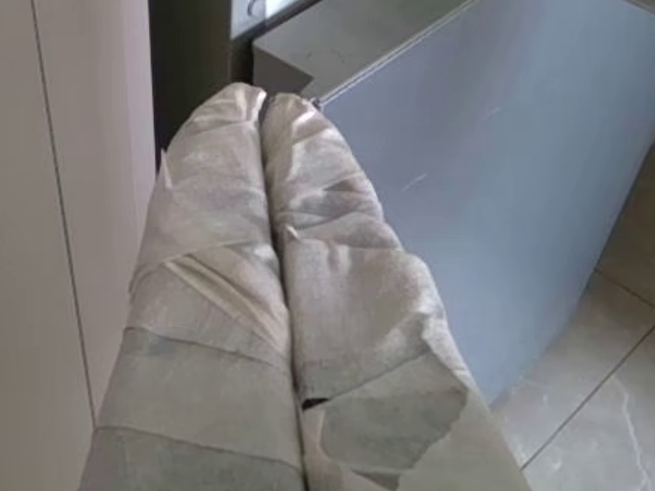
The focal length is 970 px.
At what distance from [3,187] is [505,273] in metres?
0.585

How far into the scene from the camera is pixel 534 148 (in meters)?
0.803

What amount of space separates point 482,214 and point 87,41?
0.416 m

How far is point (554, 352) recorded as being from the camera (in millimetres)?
1486

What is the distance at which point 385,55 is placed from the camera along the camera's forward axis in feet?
1.734

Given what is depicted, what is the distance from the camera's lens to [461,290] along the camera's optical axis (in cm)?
89.0

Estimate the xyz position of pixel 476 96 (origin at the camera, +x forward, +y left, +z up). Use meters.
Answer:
(0.646, -0.090, 0.096)

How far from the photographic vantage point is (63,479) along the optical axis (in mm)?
728

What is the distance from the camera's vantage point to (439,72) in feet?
1.903

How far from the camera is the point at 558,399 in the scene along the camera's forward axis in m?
1.445

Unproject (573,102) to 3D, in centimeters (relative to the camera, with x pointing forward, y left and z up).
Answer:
(80.7, -18.7, 11.4)

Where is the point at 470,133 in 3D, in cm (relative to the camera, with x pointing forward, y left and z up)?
(67.6, -9.1, 7.6)

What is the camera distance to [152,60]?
1.838 ft

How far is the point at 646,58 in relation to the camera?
0.887 metres
